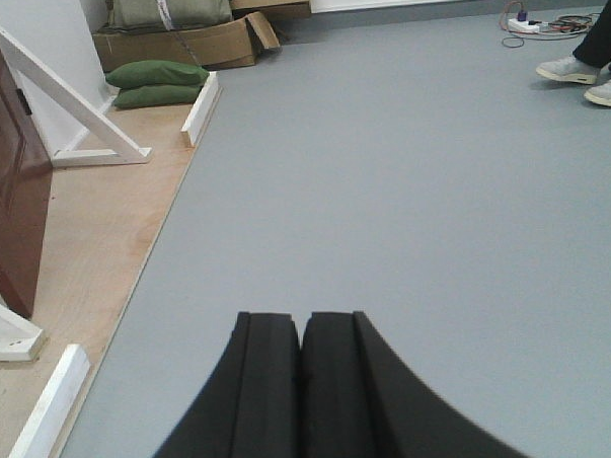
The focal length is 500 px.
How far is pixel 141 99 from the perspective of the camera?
2455 mm

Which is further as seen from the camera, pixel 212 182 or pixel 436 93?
pixel 436 93

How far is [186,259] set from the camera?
61.25 inches

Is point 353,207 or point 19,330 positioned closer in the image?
point 19,330

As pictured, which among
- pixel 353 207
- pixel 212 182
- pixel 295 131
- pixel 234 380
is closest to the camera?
pixel 234 380

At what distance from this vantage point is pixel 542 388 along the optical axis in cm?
110.6

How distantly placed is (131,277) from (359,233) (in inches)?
27.67

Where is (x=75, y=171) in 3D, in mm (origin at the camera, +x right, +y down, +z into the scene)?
(-932, -233, 2037)

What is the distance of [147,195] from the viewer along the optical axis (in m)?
1.85

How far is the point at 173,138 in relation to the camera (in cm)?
219.3

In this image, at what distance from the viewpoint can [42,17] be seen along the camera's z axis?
6.638 feet

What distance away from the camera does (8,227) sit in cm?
139.9

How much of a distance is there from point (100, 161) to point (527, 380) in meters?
1.73

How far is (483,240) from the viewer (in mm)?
1499

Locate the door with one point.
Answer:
(7, 182)

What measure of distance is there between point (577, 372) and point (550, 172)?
83.1 cm

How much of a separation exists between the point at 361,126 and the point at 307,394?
6.914ft

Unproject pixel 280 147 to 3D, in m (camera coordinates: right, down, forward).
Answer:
(-0.105, -0.338, 2.073)
